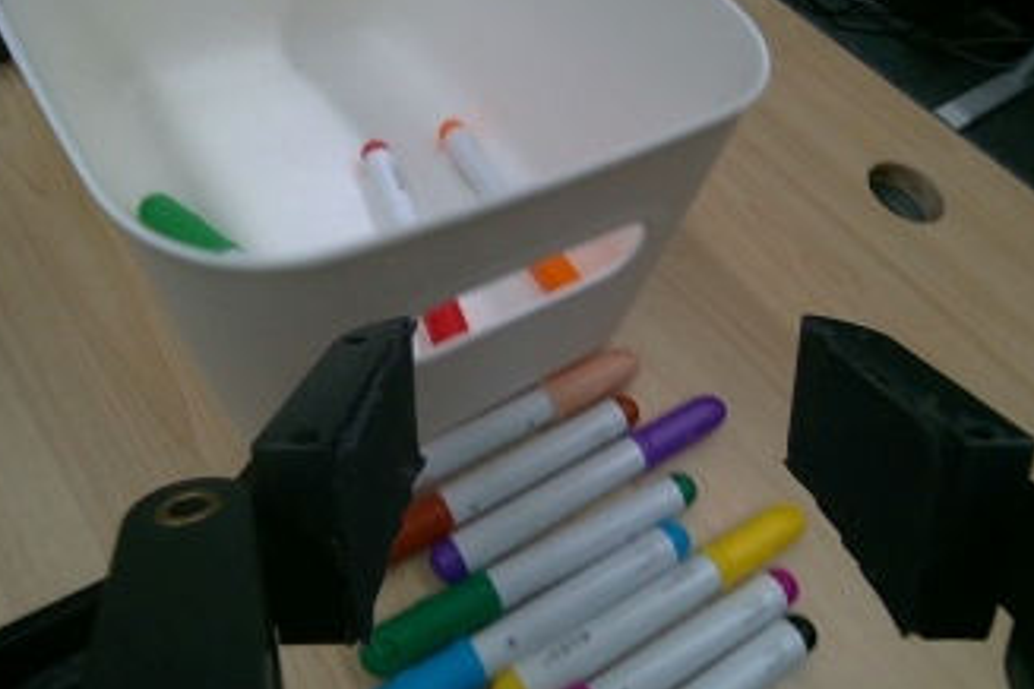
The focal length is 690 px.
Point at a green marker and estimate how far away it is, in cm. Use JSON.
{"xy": [460, 608], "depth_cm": 22.5}
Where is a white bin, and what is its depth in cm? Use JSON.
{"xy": [222, 55], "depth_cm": 34.6}
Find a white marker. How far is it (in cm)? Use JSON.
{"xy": [725, 624], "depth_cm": 23.9}
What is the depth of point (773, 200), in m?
0.383
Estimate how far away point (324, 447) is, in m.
0.066
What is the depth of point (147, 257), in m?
0.131
